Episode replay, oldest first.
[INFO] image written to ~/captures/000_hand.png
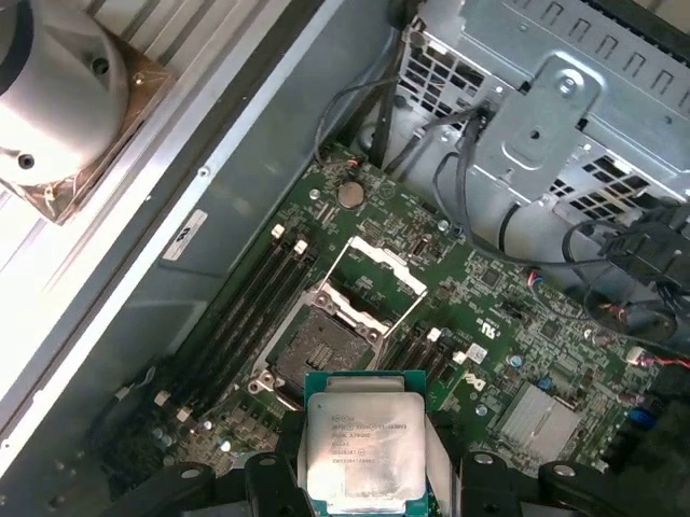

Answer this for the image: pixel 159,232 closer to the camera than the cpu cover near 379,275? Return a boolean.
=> True
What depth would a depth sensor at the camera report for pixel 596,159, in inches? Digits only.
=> 10.4
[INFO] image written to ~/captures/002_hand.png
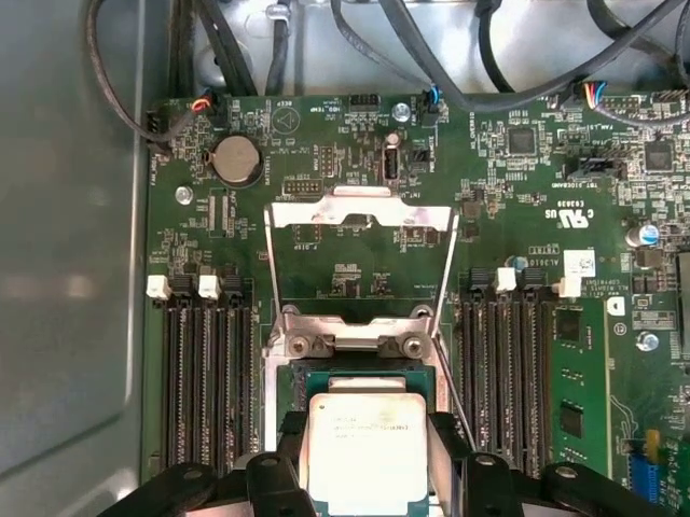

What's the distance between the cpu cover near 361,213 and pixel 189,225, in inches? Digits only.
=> 2.9
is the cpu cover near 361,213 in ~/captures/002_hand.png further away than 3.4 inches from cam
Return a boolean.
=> True
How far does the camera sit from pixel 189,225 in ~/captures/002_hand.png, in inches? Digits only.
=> 7.3
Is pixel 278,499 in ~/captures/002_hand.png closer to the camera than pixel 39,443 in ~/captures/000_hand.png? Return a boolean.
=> True
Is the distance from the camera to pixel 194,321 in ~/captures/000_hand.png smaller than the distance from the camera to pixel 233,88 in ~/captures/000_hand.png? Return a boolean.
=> False
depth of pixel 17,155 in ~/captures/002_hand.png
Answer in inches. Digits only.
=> 4.6
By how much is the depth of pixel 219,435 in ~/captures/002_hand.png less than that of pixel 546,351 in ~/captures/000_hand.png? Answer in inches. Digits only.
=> 5.6
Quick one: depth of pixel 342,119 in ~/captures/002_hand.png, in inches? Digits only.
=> 7.3
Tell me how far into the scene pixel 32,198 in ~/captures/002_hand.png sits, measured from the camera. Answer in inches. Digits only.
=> 4.9
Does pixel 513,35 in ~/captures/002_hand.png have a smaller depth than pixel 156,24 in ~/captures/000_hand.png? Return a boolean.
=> True
